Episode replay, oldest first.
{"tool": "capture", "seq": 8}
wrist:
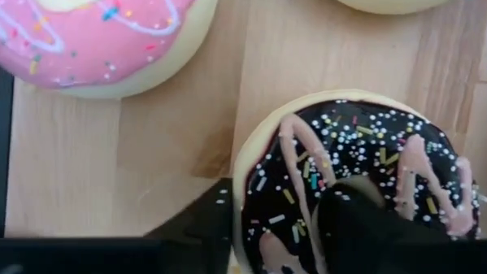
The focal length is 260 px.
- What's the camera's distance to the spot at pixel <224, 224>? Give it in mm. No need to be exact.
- 76 millimetres
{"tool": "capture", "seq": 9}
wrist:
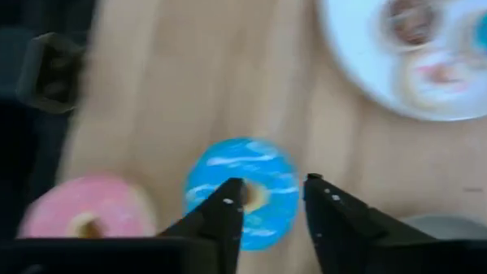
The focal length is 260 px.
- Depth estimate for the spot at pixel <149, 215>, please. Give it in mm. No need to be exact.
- 180 millimetres
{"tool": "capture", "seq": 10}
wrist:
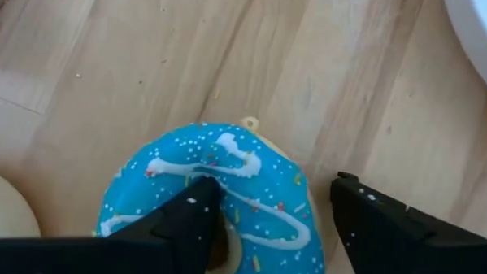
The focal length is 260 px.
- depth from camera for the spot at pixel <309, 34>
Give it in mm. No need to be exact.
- 92 millimetres
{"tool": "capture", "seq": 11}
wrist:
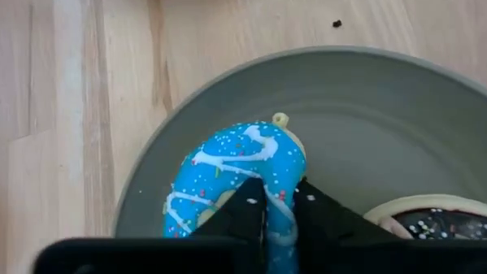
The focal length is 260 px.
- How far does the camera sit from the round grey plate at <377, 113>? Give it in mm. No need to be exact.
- 122 millimetres
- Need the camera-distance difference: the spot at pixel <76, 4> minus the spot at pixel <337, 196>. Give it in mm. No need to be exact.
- 91 millimetres
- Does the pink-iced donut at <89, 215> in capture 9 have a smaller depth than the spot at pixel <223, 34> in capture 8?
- no
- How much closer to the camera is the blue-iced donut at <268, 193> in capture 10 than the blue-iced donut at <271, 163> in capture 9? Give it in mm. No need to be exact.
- 96 millimetres
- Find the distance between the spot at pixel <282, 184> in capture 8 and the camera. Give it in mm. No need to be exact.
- 79 millimetres
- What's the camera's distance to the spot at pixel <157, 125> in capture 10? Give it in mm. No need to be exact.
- 94 millimetres
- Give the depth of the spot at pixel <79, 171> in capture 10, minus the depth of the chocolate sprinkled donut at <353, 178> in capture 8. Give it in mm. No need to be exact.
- 20 millimetres
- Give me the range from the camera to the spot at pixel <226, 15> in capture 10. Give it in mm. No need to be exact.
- 94 millimetres
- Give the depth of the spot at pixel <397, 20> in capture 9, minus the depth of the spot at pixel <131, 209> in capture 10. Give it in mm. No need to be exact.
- 119 millimetres
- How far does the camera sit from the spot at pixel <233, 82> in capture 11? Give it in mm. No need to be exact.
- 140 millimetres
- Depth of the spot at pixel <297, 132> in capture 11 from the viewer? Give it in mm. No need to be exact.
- 135 millimetres
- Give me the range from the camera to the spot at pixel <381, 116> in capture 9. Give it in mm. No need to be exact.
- 213 millimetres
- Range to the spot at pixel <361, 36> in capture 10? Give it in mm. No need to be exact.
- 91 millimetres
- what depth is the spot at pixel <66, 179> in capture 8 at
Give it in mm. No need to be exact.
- 93 millimetres
